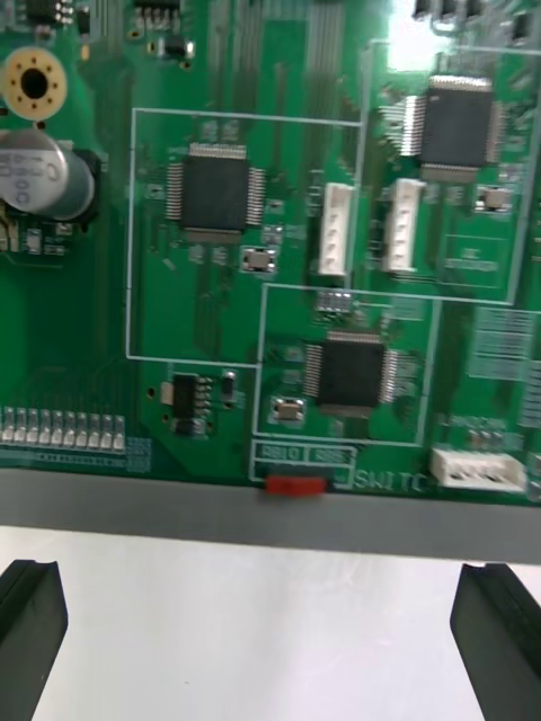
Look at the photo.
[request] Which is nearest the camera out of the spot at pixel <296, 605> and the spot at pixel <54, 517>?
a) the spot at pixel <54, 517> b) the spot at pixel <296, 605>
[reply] a) the spot at pixel <54, 517>
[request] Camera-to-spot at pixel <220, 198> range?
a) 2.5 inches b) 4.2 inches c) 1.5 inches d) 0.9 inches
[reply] a) 2.5 inches
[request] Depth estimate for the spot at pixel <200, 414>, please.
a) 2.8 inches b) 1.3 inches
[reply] a) 2.8 inches
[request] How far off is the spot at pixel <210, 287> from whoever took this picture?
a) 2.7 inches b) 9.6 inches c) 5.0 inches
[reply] a) 2.7 inches
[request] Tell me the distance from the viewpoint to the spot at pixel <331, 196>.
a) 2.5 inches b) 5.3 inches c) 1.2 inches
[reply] a) 2.5 inches
